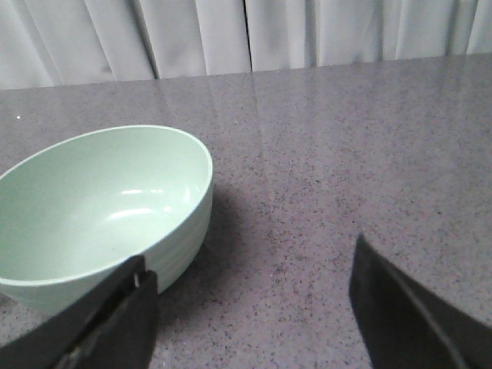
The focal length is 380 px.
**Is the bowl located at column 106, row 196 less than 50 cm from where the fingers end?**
yes

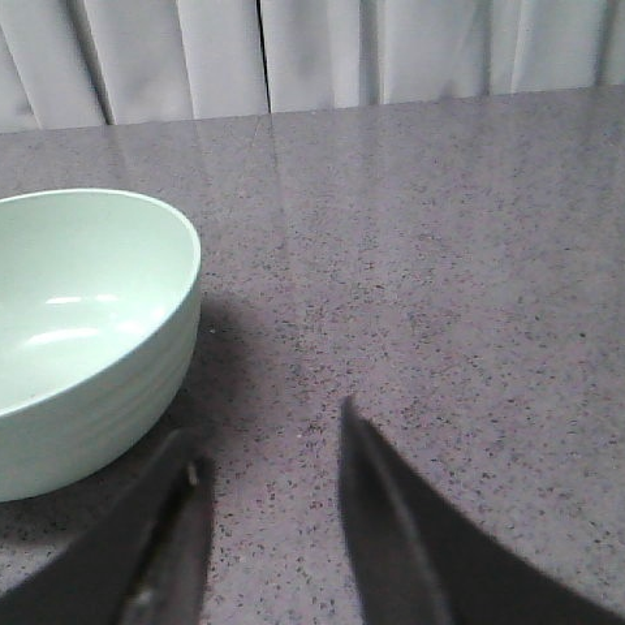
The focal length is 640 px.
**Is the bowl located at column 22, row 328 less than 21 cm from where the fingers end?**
no

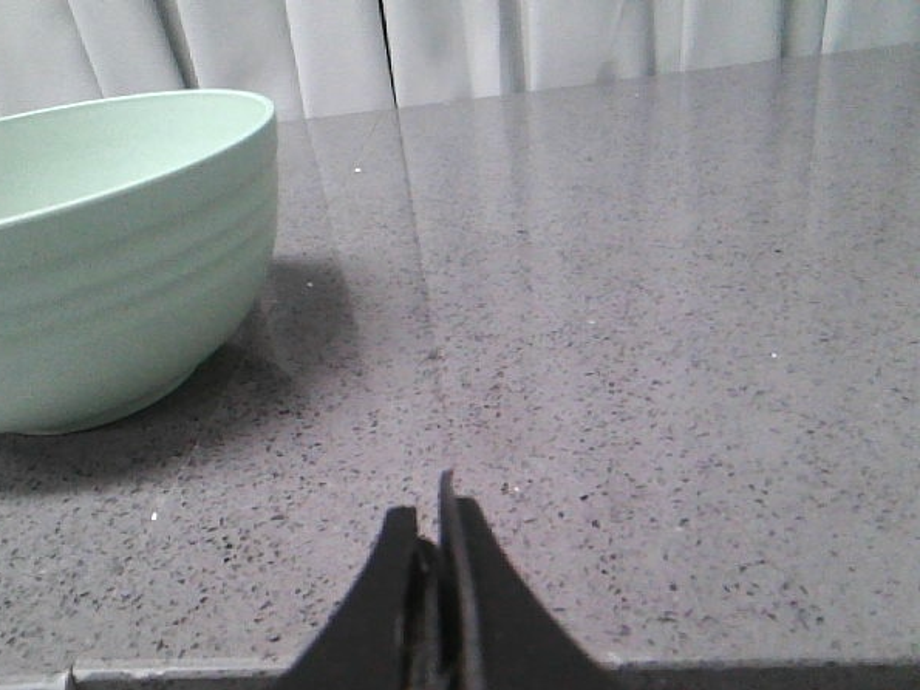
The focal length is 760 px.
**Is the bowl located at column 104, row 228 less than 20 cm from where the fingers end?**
yes

